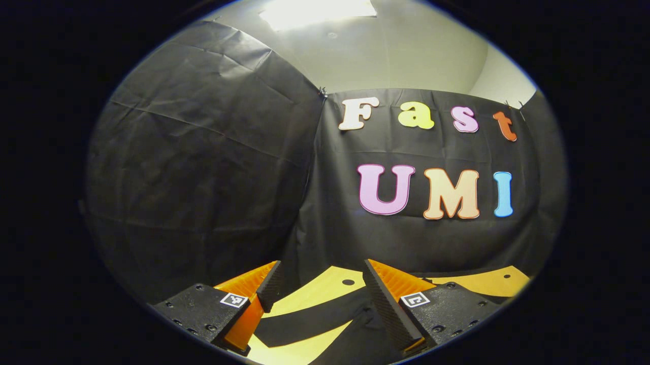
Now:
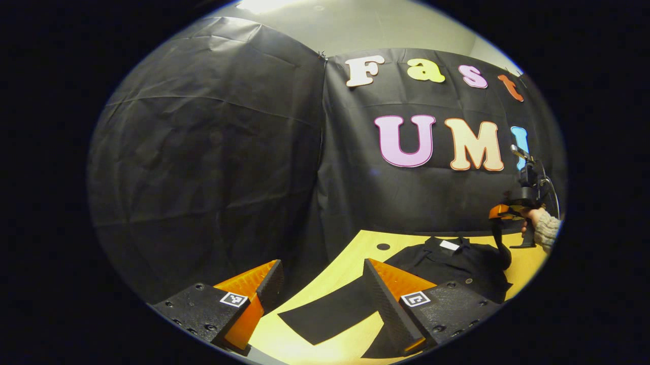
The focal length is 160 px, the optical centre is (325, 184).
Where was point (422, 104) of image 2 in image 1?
[405, 153]
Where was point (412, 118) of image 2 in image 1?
[393, 168]
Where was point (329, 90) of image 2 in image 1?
[322, 131]
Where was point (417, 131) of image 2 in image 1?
[395, 181]
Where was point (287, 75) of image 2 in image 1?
[285, 114]
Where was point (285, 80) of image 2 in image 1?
[282, 120]
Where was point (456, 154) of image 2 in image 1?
[430, 204]
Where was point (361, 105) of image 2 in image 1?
[348, 151]
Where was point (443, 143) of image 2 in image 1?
[419, 194]
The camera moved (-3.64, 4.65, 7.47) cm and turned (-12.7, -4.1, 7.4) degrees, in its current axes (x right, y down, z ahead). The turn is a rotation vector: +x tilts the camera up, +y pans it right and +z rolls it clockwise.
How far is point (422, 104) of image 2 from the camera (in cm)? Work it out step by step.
Same point in image 1: (405, 153)
Lens distortion: too large to triangulate
Depth ≈ 62.2 cm
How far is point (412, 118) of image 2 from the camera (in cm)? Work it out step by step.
Same point in image 1: (393, 168)
Lens distortion: too large to triangulate
Depth ≈ 66.1 cm
